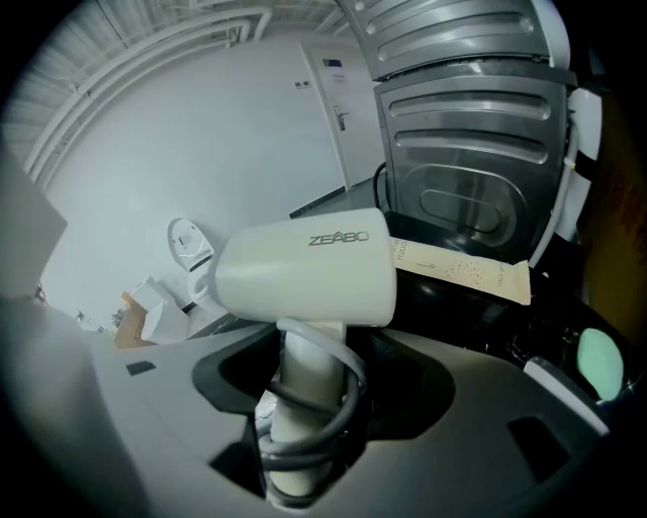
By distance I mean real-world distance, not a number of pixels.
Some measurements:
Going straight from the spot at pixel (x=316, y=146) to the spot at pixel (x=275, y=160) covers 0.6 metres.
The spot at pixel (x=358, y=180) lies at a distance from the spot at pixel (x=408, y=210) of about 1.9 metres.
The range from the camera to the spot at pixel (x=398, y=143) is 0.4 metres.
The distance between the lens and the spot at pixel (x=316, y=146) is 1.7 metres.
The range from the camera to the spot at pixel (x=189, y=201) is 1.3 metres.
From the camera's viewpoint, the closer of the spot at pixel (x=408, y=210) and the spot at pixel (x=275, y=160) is the spot at pixel (x=408, y=210).
